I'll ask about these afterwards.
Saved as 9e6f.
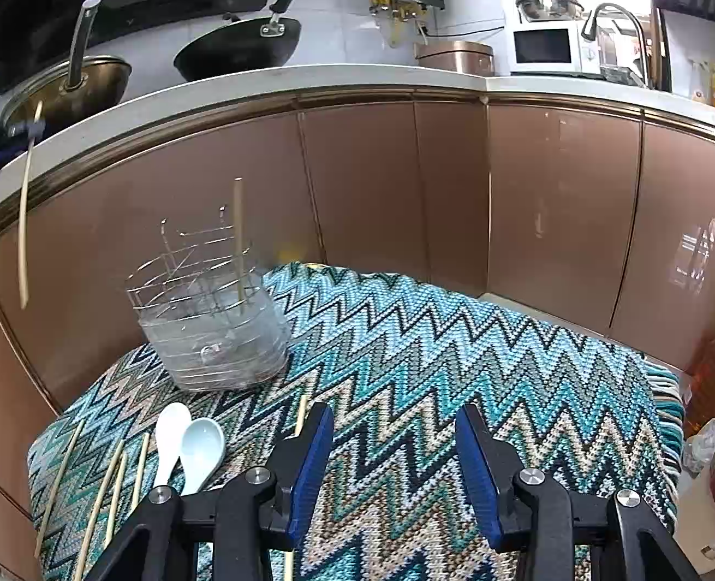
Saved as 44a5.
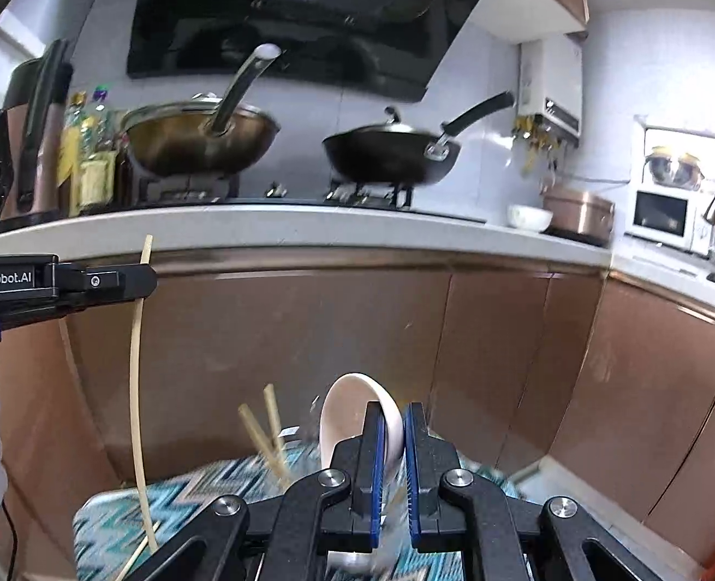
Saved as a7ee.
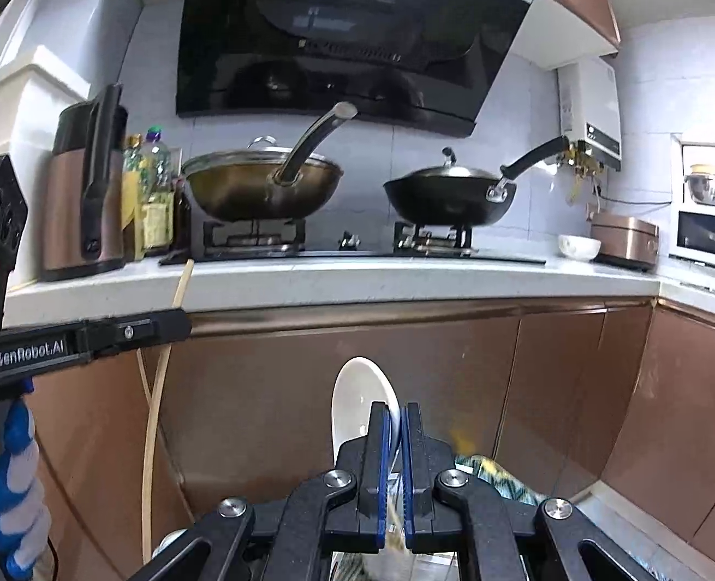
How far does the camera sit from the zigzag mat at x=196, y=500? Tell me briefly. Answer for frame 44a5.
Its depth is about 32.9 cm.
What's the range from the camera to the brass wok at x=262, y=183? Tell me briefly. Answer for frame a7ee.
53.1 cm from the camera.
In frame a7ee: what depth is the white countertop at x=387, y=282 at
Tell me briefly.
42.4 cm, roughly.
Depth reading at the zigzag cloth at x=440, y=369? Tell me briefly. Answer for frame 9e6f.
Estimated at 30.1 cm.
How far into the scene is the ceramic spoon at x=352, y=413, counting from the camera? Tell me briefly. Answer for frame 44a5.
About 13.8 cm from the camera.
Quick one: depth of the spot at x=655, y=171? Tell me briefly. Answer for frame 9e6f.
About 52.0 cm.
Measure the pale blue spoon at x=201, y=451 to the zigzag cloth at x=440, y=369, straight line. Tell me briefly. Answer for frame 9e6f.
About 22.8 cm.
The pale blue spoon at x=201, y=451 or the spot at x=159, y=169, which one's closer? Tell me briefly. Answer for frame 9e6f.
Going with the pale blue spoon at x=201, y=451.
